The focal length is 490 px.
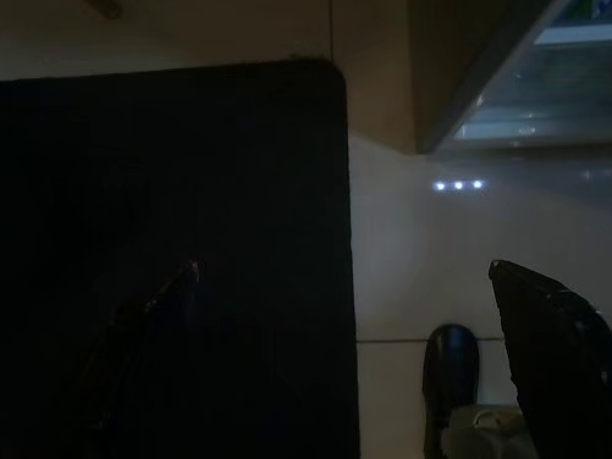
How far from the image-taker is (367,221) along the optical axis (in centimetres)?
67.3

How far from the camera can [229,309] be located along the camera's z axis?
2.223 ft

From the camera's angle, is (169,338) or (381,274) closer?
(169,338)

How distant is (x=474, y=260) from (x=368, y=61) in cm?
31.6

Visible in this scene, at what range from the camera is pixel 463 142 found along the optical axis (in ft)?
2.00

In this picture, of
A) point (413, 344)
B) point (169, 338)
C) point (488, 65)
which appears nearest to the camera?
point (169, 338)

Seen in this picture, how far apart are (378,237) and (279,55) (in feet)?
0.98

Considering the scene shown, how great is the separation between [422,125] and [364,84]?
4.67 inches

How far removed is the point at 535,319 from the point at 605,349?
17mm

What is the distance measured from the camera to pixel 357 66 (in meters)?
0.69

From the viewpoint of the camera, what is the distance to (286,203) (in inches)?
26.91

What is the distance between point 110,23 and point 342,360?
0.61m

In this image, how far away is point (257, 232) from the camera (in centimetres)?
68.4

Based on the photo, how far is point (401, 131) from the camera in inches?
26.80

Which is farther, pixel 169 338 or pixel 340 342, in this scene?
pixel 340 342

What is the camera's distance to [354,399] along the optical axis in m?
0.66

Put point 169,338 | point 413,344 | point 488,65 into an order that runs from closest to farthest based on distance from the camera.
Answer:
point 169,338
point 488,65
point 413,344

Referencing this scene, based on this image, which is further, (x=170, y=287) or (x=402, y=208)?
(x=402, y=208)

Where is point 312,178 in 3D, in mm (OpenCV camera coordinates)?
(9, -71, 684)

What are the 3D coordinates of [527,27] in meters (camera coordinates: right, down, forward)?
(0.144, -0.132, 0.314)

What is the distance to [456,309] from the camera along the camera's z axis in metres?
0.66

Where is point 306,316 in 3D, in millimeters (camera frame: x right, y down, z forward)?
(0, 119, 669)

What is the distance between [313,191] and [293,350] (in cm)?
22.2
